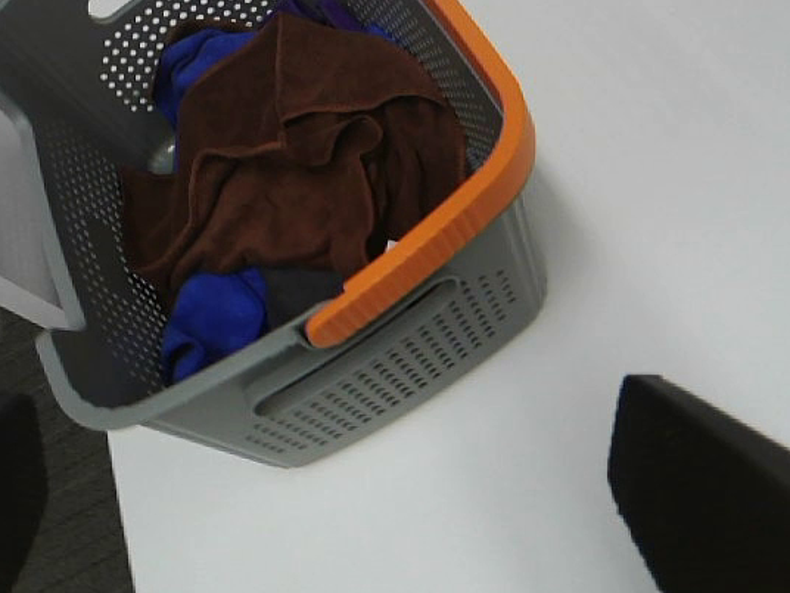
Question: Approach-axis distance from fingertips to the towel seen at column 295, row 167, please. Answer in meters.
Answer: 0.390 meters from the fingertips.

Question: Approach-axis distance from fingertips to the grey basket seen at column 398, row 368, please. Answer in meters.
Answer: 0.250 meters from the fingertips.

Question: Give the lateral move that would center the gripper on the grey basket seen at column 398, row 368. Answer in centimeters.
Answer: My estimate is 4.6 centimeters right.

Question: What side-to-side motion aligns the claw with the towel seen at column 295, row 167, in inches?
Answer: Something like 0.5 inches left.

